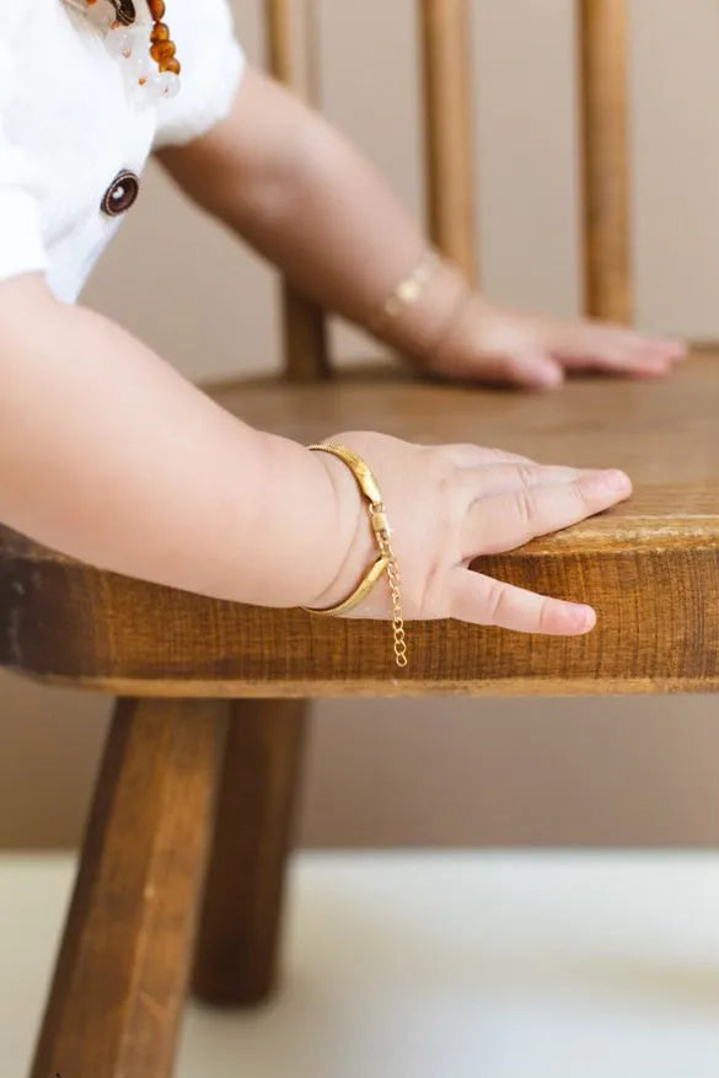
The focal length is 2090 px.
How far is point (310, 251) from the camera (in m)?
0.830
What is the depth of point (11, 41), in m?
0.598
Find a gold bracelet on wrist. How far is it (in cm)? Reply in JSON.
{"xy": [384, 550], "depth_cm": 58.4}
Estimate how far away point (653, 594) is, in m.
0.572
